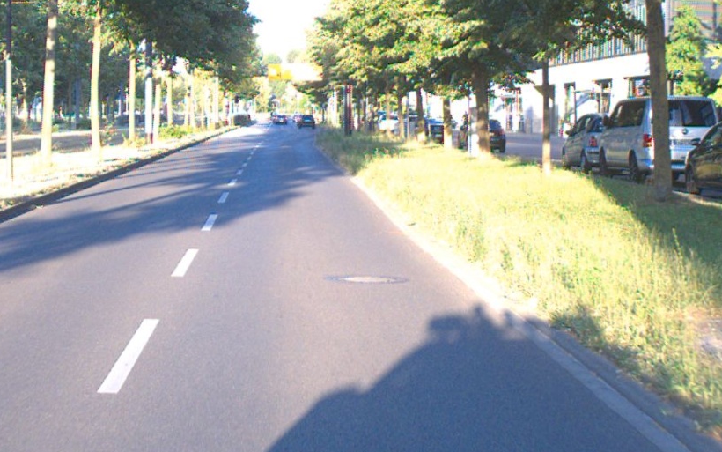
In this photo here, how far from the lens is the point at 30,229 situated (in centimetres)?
1926

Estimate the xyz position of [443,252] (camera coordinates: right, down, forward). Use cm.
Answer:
(100, 30, 1734)

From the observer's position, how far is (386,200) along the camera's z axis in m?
26.9

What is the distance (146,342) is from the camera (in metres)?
9.82

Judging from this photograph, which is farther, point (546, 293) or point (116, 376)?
point (546, 293)

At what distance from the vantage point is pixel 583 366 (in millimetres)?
9073

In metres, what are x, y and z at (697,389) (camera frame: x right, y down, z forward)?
(1.81, 0.83, 7.86)

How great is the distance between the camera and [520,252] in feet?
48.1

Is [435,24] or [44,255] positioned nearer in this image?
[44,255]

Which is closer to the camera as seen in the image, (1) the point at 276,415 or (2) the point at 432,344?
(1) the point at 276,415

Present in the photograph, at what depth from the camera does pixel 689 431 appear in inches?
280

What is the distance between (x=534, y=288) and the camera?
12157 mm

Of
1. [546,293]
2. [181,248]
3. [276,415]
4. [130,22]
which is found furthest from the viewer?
[130,22]

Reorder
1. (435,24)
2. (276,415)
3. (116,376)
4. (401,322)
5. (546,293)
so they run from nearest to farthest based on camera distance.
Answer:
(276,415) < (116,376) < (401,322) < (546,293) < (435,24)

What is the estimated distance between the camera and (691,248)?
16.7 m

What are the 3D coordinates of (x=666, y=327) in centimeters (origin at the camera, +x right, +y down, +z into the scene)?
(207, 65, 984)

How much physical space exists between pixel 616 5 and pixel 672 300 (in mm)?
15794

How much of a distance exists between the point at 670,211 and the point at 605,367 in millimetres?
12763

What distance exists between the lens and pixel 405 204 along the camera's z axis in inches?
955

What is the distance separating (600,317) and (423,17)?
3137 centimetres

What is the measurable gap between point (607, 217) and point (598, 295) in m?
10.1

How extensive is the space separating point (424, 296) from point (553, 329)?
84.6 inches

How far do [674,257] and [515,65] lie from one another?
26.5 m
